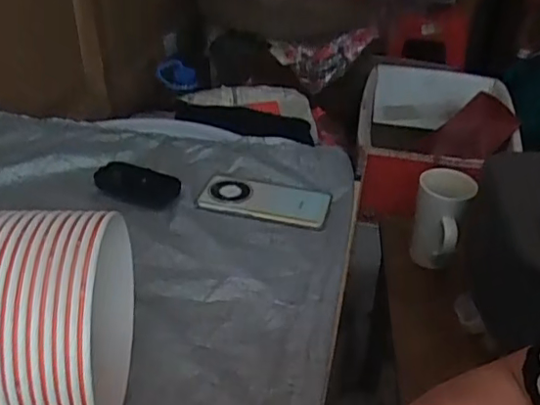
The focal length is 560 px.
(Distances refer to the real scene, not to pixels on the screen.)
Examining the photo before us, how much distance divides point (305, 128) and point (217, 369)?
0.762 meters

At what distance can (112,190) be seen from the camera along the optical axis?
70.4 cm

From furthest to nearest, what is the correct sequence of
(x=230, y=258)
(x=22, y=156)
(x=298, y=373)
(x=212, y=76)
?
(x=212, y=76) > (x=22, y=156) > (x=230, y=258) > (x=298, y=373)

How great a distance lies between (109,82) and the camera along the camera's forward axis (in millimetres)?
1253

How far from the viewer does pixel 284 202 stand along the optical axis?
0.711 m

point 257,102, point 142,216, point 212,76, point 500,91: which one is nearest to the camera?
point 142,216

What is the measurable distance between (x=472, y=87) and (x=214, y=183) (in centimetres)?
156.0

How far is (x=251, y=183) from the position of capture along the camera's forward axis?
73.5cm

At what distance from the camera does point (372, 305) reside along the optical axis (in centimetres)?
126.6

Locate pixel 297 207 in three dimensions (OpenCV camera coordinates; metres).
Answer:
(0.035, 0.007, 0.705)

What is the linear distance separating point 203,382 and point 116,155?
0.395 metres

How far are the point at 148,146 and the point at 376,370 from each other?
29.39 inches

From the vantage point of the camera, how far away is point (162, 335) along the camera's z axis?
20.44 inches

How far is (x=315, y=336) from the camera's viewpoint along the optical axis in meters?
0.530

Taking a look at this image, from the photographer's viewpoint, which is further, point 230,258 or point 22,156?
point 22,156

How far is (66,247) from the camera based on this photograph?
0.375 meters

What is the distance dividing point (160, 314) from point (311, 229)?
21.9cm

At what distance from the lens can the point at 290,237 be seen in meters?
0.661

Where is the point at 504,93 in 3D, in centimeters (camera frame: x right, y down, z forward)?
(90.9, -42.3, 215.6)

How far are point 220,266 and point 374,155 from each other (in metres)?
0.787

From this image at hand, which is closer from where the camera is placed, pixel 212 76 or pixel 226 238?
pixel 226 238

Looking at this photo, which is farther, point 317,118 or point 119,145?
point 317,118

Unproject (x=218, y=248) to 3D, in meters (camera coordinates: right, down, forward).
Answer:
(-0.058, 0.053, 0.630)
